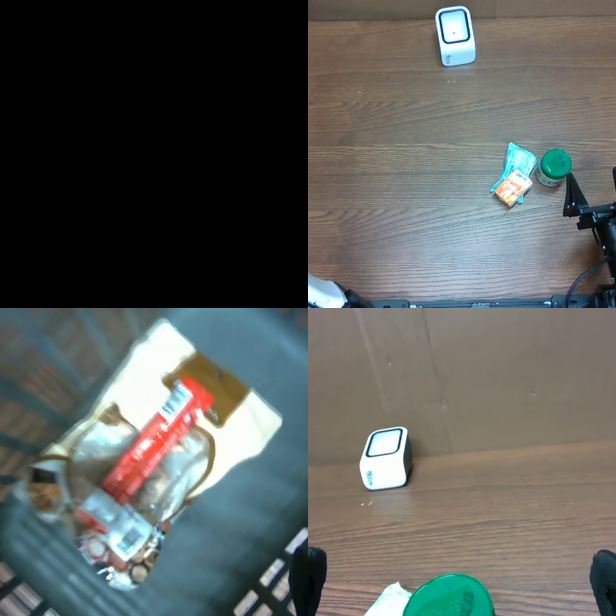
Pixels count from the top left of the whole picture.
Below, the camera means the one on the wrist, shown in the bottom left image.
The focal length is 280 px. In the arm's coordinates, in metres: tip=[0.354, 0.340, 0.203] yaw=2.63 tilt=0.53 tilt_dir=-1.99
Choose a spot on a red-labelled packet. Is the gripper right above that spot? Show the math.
Red-labelled packet: pixel (151, 457)
Going straight down, the gripper lands at: (147, 513)
Offset right in the image: about 0.003 m
Offset up in the image: about 0.049 m
Image right, in the arm's axes = (cos(yaw), sin(yaw)) = (cos(2.63), sin(2.63)) = (-0.872, 0.490)
Image up, in the arm's axes = (-sin(yaw), cos(yaw)) = (-0.490, -0.872)
Move = offset right * image right + offset up * image up = 0.003 * (-0.872, 0.490) + 0.049 * (-0.490, -0.872) = (-0.027, -0.041) m
Goal = tip + move = (0.354, 0.340) + (-0.027, -0.041) = (0.327, 0.299) m
Length of the move = sqrt((-0.027)^2 + (-0.041)^2) = 0.049 m
Lined up (within 0.02 m)? 0.049 >= 0.02, so no
